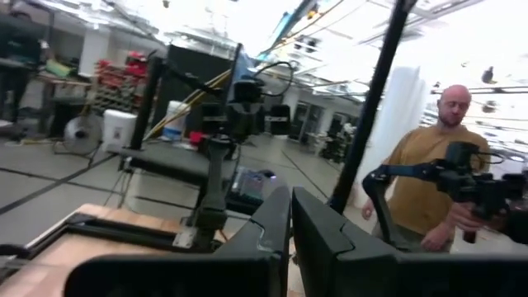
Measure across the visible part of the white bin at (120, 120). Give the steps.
Physical span ≈ 43.3 cm
Edges: (118, 147), (119, 111)
Span in pixels = √((119 − 118)² + (147 − 111)²) = 36 px
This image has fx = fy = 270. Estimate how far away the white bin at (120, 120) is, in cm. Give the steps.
Depth = focal length × physical span / span in pixels = 270 × 43.3 / 36 = 324.8 cm
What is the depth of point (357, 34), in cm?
392.4
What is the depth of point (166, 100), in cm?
133.6
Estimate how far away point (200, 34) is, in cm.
411.0
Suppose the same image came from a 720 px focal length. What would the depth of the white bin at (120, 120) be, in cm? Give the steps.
Depth = focal length × physical span / span in pixels = 720 × 43.3 / 36 = 866.0 cm
